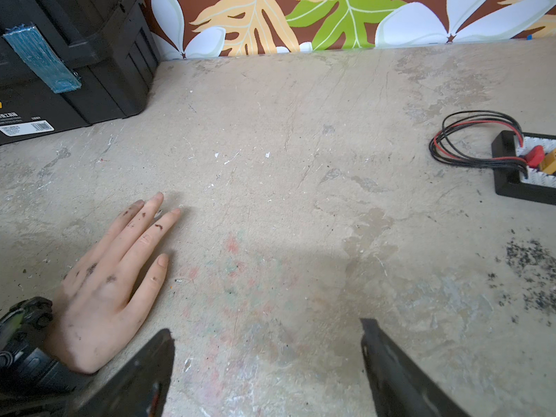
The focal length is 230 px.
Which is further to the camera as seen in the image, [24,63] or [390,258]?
[24,63]

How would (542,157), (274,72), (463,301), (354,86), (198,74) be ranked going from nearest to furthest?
1. (463,301)
2. (542,157)
3. (354,86)
4. (274,72)
5. (198,74)

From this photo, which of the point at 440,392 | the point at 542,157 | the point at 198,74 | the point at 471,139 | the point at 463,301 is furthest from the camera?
the point at 198,74

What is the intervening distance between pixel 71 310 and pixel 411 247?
0.981 ft

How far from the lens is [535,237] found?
0.215 metres

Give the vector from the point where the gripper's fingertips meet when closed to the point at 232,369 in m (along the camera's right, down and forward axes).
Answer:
(-0.034, 0.073, 0.096)

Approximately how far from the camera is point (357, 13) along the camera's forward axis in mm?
396

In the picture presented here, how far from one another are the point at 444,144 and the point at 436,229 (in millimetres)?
107

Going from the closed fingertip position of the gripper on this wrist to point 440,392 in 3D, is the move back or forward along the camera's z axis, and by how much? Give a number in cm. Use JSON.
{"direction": "back", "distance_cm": 2.9}

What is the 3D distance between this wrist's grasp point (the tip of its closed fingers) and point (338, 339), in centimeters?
12.2

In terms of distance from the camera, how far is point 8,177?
0.354 metres

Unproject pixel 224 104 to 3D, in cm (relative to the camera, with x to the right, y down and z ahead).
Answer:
(-8.7, -15.7, 37.3)

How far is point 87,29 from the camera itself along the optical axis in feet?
0.937

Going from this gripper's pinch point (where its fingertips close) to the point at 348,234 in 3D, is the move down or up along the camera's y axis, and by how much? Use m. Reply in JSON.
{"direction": "up", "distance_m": 0.026}

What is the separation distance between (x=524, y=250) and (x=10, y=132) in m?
0.709

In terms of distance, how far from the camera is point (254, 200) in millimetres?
271

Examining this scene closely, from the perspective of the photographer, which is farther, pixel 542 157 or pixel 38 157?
pixel 38 157

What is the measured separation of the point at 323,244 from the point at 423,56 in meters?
0.333

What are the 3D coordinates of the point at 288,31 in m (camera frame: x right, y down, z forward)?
(0.018, -0.306, 0.434)

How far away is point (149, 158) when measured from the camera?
330 millimetres

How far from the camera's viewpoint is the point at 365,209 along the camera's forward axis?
0.248m

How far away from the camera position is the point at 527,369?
17.2cm

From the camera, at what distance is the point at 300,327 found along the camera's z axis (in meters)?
0.200

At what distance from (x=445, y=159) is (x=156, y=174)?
0.348 meters

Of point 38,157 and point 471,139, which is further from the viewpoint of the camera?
point 38,157

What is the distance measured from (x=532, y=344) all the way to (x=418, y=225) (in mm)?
106

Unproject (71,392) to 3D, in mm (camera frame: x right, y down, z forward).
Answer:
(-164, 136, 177)
